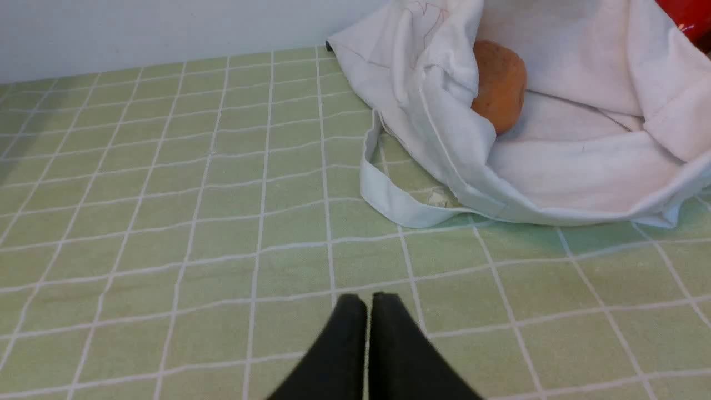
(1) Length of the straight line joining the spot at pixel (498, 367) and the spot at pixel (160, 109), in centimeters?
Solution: 38 centimeters
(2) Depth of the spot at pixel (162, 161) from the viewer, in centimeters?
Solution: 41 centimeters
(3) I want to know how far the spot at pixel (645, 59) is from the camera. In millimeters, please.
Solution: 340 millimeters
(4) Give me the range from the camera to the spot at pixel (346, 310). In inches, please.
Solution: 4 inches
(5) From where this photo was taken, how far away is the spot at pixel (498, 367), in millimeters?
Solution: 249 millimeters
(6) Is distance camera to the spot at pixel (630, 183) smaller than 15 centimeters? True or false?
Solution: false
